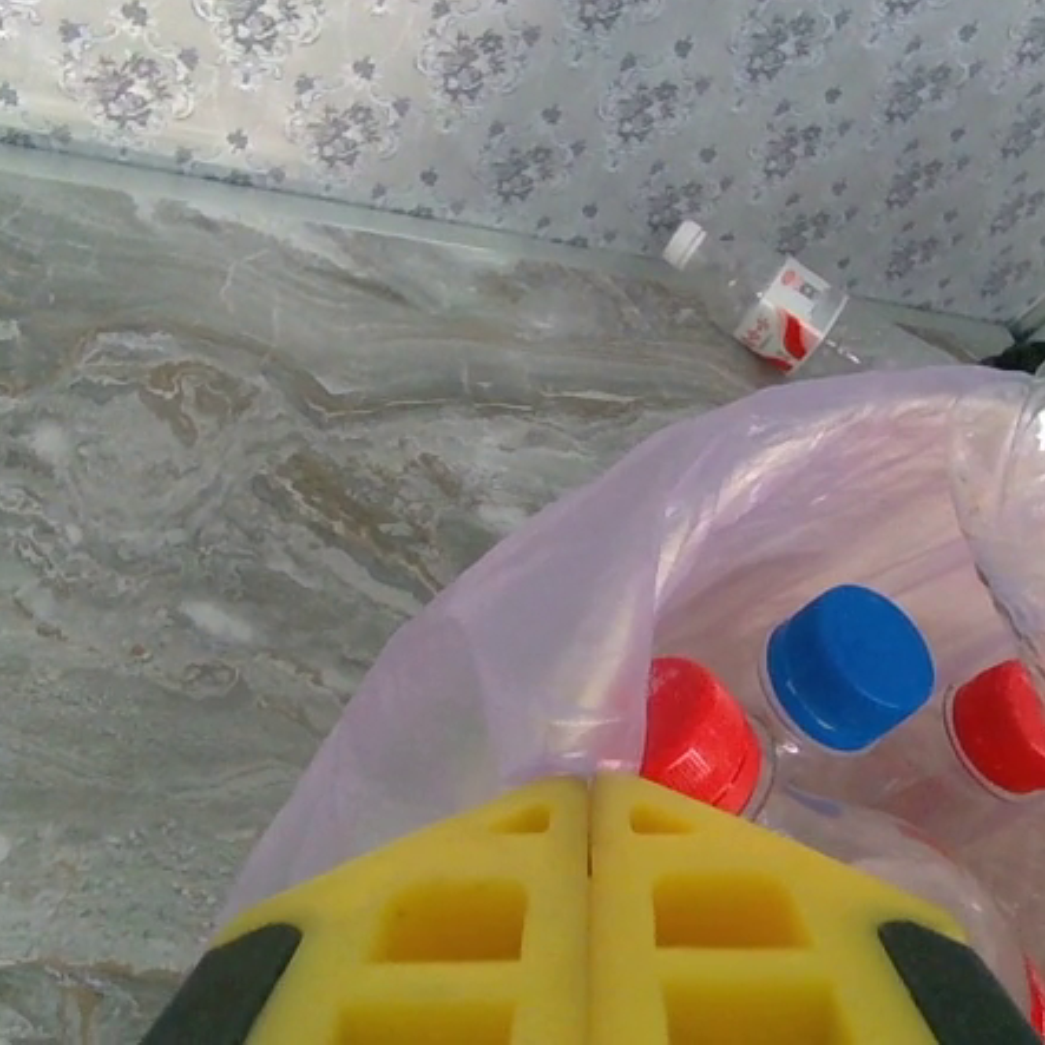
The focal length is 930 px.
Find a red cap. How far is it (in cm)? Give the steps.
Location: (1001, 737)
Endpoints: (979, 677), (1026, 793)
Apparent size = sqrt((1026 - 979)^2 + (793 - 677)^2) = 125 px
Actual size: about 2.8 cm
Depth = focal length * actual size / apparent size = 930 * 2.8 / 125 = 20.8 cm
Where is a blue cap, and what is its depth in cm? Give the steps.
Location: (850, 661)
Endpoints: (787, 714), (911, 620)
Apparent size = sqrt((911 - 787)^2 + (714 - 620)^2) = 156 px
Actual size: about 3.3 cm
Depth = focal length * actual size / apparent size = 930 * 3.3 / 156 = 19.7 cm
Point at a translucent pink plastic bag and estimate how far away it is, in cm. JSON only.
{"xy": [520, 631], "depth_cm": 11.8}
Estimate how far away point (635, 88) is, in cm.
55.9
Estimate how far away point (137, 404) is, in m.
0.44
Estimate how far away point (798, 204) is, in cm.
67.4
